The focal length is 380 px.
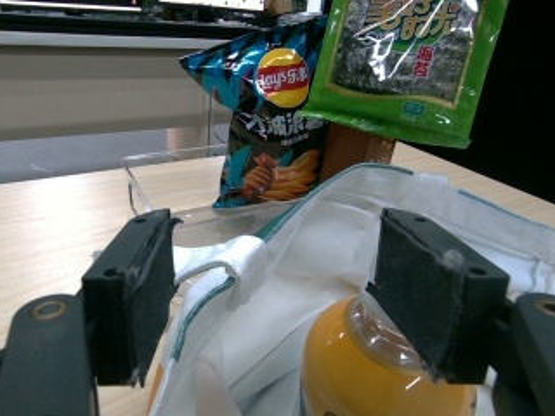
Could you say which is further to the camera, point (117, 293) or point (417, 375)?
point (417, 375)

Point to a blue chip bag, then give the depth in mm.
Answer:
(273,111), 369 mm

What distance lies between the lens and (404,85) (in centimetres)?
29.4

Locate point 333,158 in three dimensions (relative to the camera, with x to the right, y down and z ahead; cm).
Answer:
(5.8, -5.2, 39.9)

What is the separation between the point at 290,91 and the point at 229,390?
10.66 inches

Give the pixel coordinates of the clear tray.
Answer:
[165,174]

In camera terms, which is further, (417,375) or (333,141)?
(333,141)

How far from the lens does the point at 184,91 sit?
1663 mm

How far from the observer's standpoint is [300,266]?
29.8 cm

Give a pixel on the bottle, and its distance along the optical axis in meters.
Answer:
[373, 364], 0.125 meters

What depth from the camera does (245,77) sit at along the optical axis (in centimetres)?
36.4

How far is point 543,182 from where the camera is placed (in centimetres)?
112.8

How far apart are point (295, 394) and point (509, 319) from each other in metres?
0.210

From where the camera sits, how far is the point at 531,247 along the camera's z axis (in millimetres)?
287

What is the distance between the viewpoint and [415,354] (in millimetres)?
123

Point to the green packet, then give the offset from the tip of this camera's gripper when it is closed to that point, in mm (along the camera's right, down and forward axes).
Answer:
(408,59), offset (98, -120, 178)

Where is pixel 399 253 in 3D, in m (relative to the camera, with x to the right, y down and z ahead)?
(0.029, 0.011, 0.093)

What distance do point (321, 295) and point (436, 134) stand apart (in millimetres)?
160

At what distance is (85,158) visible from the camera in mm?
2071

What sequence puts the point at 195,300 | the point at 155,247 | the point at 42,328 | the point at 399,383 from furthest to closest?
the point at 195,300 > the point at 399,383 > the point at 155,247 > the point at 42,328

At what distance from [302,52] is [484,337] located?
0.353m
